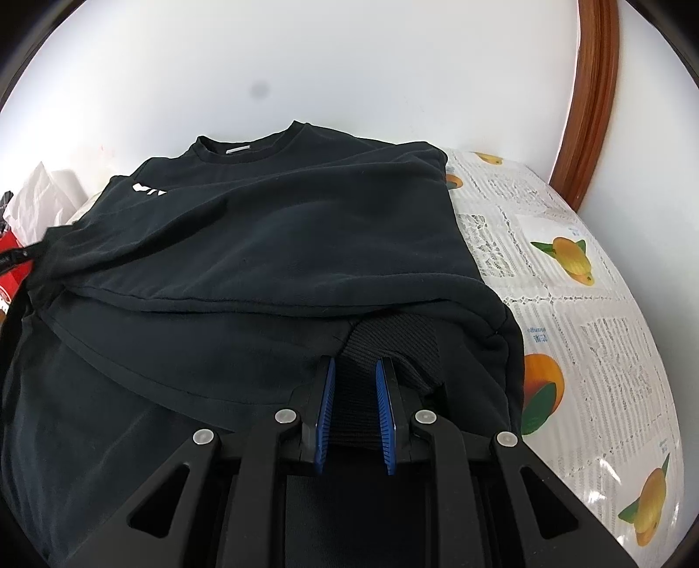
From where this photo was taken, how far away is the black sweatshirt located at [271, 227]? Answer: Approximately 0.161 meters.
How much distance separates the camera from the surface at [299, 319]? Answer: The camera is 0.125 meters from the surface at [299, 319].
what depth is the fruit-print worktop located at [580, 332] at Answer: 0.148 meters, roughly.
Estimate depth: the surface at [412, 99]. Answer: It's about 0.307 meters away.
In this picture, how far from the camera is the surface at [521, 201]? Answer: Maybe 0.260 meters.
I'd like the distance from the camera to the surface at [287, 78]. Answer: About 0.280 meters from the camera.
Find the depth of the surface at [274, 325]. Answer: The surface at [274, 325] sits about 0.126 meters away.
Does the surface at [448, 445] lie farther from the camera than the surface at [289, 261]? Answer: no
